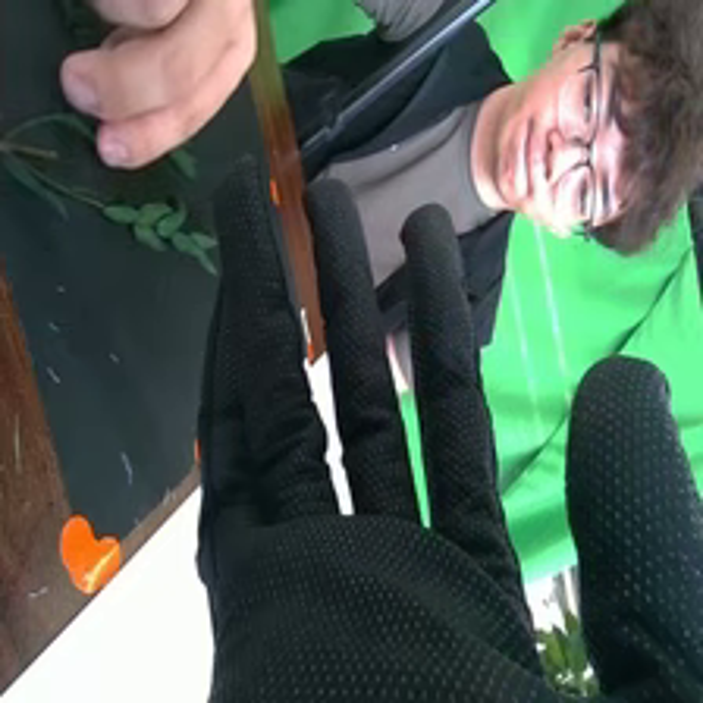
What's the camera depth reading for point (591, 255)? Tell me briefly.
Close to 1.30m.
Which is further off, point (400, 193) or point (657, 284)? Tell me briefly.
That's point (657, 284).
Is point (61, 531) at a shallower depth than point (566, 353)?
yes
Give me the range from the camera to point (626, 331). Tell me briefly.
Looks like 1.28m.
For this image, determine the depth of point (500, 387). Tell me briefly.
1.40m.
